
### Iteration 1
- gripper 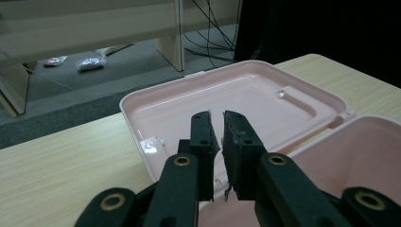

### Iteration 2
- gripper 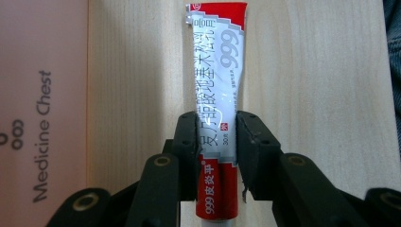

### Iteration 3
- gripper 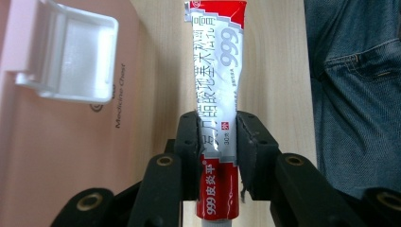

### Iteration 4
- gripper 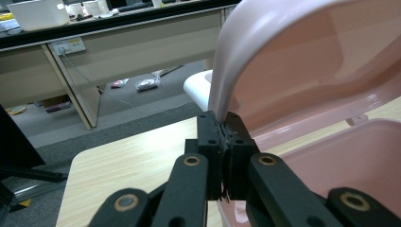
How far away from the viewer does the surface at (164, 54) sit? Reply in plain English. Maybe 150 cm.
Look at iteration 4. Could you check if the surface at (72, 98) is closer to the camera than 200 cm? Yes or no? yes
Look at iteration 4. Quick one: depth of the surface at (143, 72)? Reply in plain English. It's 154 cm away.
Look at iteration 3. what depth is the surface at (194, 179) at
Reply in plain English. Approximately 7 cm.
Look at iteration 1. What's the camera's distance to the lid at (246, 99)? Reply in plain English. Around 28 cm.
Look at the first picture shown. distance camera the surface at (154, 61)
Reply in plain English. 190 cm.
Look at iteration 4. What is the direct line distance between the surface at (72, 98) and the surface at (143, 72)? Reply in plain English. Somewhere around 54 cm.
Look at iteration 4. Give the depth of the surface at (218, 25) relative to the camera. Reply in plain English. Somewhere near 149 cm.
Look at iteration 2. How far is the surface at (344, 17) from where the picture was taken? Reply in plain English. Around 11 cm.
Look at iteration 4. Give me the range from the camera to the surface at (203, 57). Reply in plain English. 160 cm from the camera.
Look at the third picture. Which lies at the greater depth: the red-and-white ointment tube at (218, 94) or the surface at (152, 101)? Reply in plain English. The surface at (152, 101) is further.
